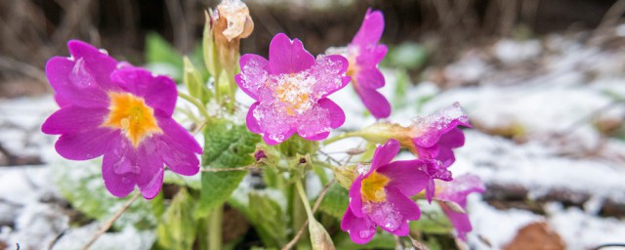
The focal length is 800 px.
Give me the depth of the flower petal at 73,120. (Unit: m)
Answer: around 0.134 m
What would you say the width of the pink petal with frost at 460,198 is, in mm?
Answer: around 12 mm
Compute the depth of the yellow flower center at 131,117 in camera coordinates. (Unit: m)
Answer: around 0.138 m
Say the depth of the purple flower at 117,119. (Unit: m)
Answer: around 0.139 m
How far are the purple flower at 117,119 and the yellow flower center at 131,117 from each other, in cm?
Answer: around 0.3 cm
